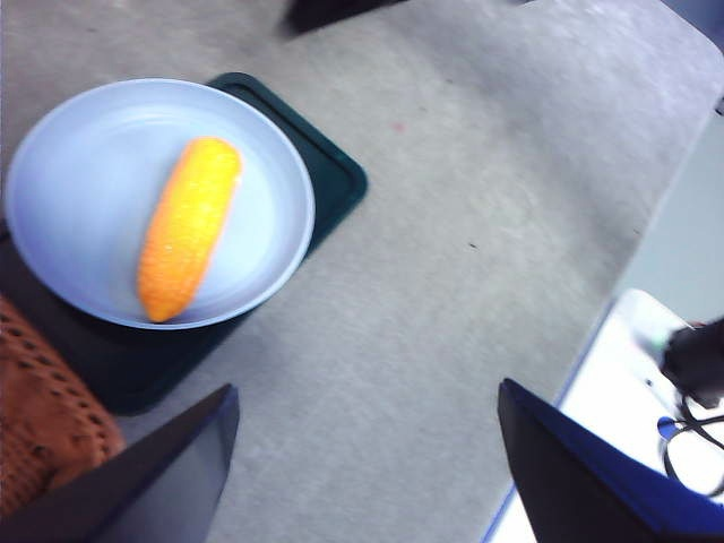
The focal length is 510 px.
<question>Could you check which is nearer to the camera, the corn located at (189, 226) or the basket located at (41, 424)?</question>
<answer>The basket.</answer>
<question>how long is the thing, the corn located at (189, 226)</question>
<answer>Around 14.4 cm.</answer>
